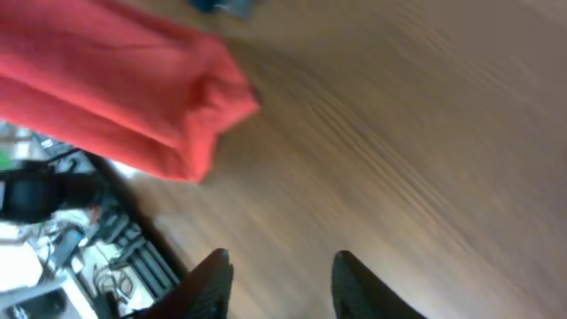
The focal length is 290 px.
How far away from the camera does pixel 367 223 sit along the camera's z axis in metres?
0.386

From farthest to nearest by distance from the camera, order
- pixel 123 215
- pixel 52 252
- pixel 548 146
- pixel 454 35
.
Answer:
pixel 52 252 > pixel 123 215 > pixel 454 35 > pixel 548 146

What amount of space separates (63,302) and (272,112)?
190.3 centimetres

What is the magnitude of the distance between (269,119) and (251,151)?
57mm

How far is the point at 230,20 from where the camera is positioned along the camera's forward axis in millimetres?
474

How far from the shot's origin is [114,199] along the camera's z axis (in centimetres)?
48.5

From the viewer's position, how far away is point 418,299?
0.360 meters

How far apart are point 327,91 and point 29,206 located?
0.428 metres

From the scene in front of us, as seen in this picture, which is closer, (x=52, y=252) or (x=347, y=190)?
(x=347, y=190)

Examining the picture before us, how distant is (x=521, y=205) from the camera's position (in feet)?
1.104

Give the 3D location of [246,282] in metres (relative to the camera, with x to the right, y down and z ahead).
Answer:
(-0.051, 0.185, 0.430)

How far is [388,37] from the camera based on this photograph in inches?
15.65

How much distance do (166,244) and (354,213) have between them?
312mm

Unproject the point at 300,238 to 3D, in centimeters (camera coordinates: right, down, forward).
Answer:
(2.8, 11.4, 41.1)

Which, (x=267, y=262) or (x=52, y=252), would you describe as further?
(x=52, y=252)

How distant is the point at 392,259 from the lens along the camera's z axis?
0.373 m

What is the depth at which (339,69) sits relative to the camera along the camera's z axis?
1.359ft
